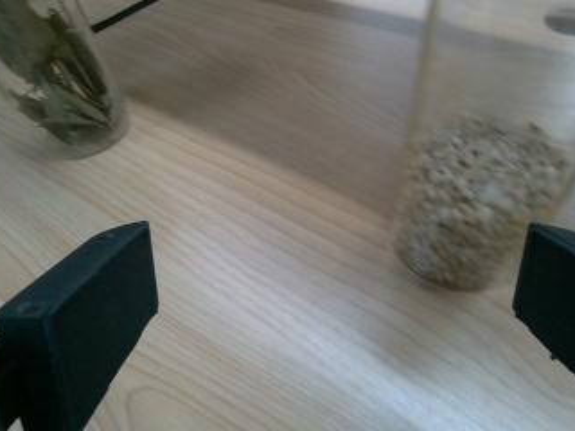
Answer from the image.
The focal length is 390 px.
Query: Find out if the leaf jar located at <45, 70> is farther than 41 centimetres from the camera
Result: No
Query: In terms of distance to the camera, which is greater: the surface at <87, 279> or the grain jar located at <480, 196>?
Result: grain jar located at <480, 196>
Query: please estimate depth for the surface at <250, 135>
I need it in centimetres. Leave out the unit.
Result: 26.5
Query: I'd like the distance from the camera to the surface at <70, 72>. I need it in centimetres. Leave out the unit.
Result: 23.4
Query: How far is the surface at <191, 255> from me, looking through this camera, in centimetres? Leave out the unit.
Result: 20.6
